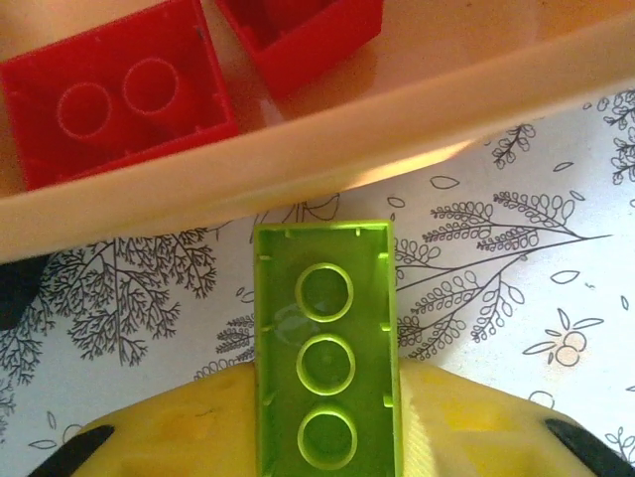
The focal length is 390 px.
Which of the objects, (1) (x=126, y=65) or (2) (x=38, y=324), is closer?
(1) (x=126, y=65)

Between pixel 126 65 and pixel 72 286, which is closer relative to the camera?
pixel 126 65

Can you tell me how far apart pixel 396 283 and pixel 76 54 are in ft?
0.296

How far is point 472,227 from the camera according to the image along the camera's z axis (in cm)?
9.7

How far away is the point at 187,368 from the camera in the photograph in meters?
0.102

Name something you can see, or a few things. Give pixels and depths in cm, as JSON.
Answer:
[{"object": "orange tub", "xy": [398, 128], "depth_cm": 3.5}, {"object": "lime green lego", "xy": [323, 298], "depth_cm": 9.2}]

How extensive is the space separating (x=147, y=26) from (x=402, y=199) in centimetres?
7.1

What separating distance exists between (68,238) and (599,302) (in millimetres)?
108

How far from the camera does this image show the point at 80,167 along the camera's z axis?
0.274 feet

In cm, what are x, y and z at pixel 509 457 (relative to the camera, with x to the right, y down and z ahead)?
(2.9, 3.4, 5.9)

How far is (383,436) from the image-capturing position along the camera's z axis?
0.283ft

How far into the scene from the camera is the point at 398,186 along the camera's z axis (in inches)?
3.92

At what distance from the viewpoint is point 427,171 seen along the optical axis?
0.325 feet

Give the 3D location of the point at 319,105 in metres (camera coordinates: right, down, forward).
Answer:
(0.000, -0.034, 0.099)

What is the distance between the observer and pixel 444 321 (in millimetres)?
95

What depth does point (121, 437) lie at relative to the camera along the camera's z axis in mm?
61

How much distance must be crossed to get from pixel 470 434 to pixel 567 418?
1.8 centimetres
